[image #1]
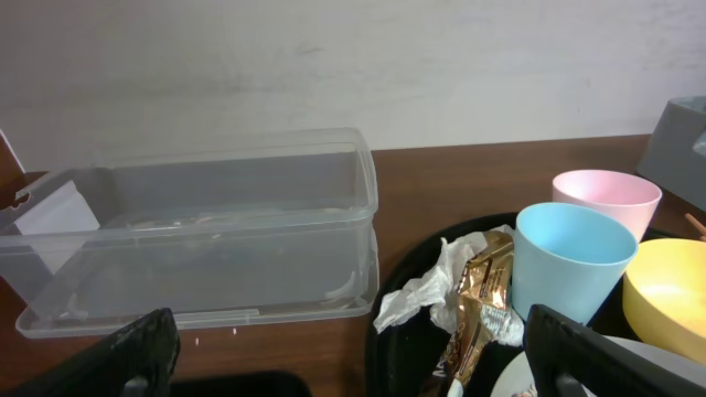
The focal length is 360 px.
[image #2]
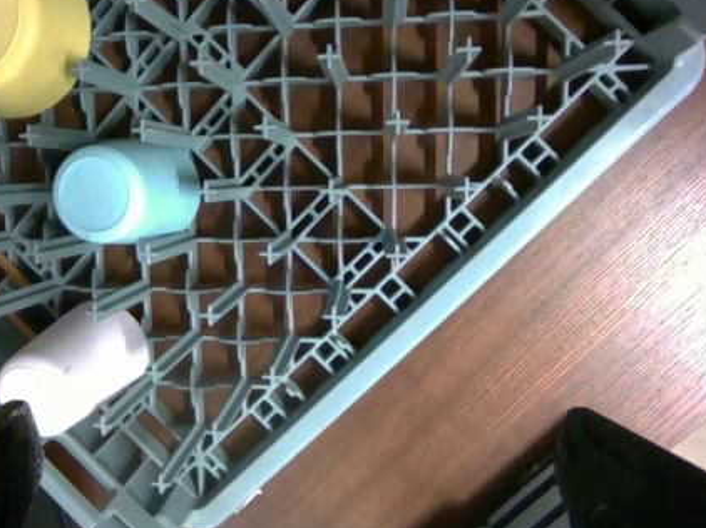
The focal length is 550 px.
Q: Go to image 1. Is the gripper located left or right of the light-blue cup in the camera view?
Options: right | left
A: left
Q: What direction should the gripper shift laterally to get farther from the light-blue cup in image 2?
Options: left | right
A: right
